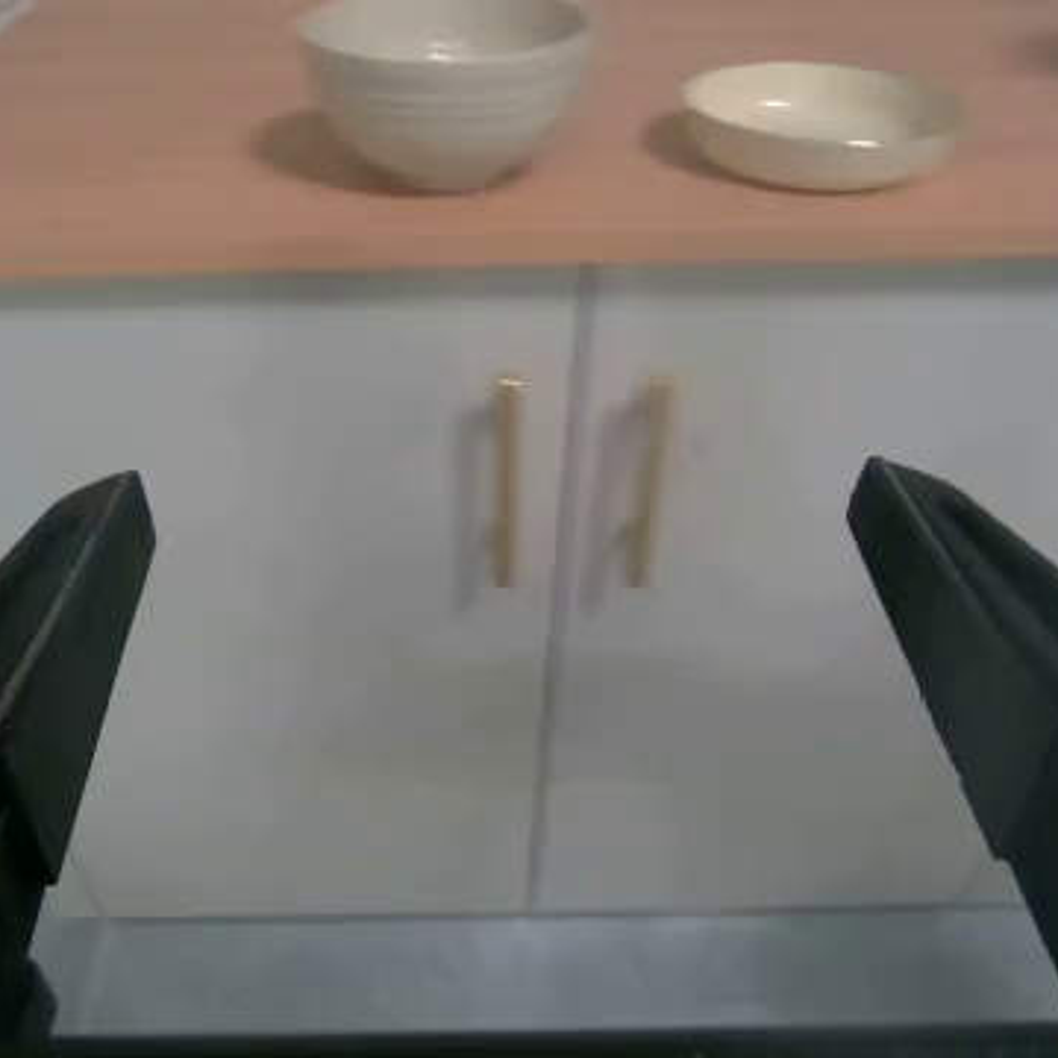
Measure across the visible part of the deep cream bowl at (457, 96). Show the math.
True size ~ 11.5 cm
Endpoints: (315, 96), (571, 96)
Size in the image = 571 - 315 = 256 px
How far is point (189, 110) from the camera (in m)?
0.57
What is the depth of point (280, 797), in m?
0.74
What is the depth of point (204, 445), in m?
0.50
